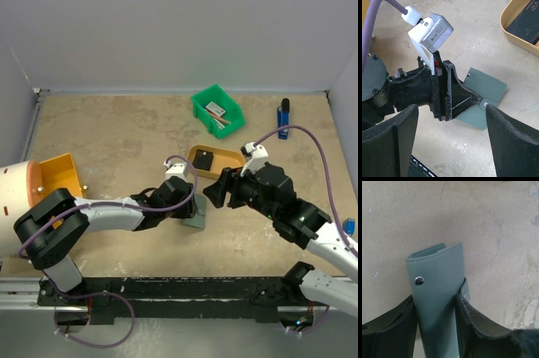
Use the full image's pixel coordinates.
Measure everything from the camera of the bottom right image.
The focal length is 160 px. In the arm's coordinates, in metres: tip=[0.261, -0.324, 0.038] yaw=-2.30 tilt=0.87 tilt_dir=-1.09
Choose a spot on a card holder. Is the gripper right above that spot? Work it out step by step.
Card holder: pixel (437, 277)
Where the gripper would land: (436, 297)
Gap right in the image ≈ -0.003 m
Gap up in the image ≈ 0.020 m
Image right, in the arm's axes = (cos(yaw), sin(yaw)) = (cos(-2.30), sin(-2.30)) = (-0.666, -0.746)
Image up, in the arm's axes = (-sin(yaw), cos(yaw)) = (0.746, -0.666)
Move = gap right * image right + gap up * image up = -0.003 * (-0.666, -0.746) + 0.020 * (0.746, -0.666) = (0.017, -0.011) m
Goal = tip + move = (0.261, -0.324) + (0.017, -0.011) = (0.278, -0.335) m
Distance to move = sqrt(0.017^2 + (-0.011)^2) = 0.02025 m
Lined up (within 0.02 m)? 0.02025 >= 0.02, so no
